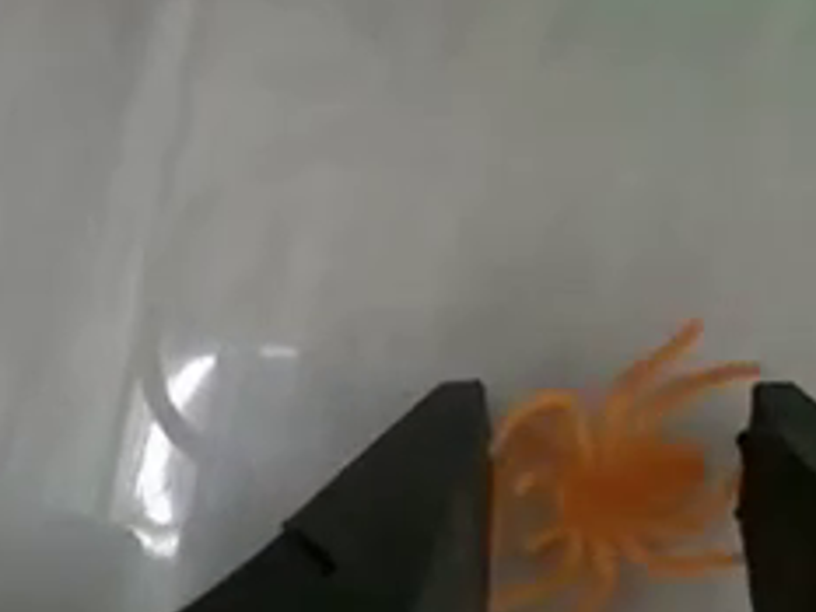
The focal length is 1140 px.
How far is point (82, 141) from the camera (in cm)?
11.1
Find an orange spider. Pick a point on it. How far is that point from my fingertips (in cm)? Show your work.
Where the fingertips would meet: at (637, 450), depth: about 10.9 cm
Orange spider: at (625, 477), depth: about 11.2 cm
Forward = object depth - fingertip depth = 11.2 - 10.9 = 0.3 cm
Right of the fingertips: about -0.1 cm
Down from the fingertips: about 0.3 cm
Straight-line distance = sqrt(forward^2 + right^2 + down^2) = sqrt(0.3^2 + (-0.1)^2 + 0.3^2) = 0.4 cm
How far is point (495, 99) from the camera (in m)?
0.12
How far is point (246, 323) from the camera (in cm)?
11.0
